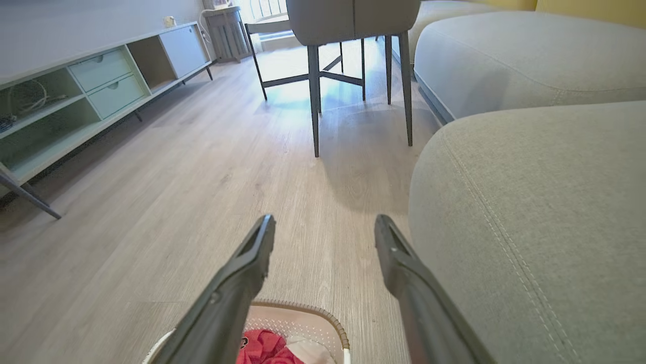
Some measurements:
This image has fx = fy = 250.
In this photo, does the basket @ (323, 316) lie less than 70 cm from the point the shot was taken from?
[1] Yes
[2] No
[1]
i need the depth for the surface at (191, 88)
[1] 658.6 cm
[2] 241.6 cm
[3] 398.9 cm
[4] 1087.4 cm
[2]
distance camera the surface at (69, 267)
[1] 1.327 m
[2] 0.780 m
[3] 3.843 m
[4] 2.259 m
[2]
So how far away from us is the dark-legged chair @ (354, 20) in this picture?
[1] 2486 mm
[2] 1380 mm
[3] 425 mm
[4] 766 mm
[4]
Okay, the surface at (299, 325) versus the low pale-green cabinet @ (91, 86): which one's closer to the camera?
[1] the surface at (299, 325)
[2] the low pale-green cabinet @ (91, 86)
[1]
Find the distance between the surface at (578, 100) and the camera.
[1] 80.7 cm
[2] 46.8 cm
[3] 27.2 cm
[2]
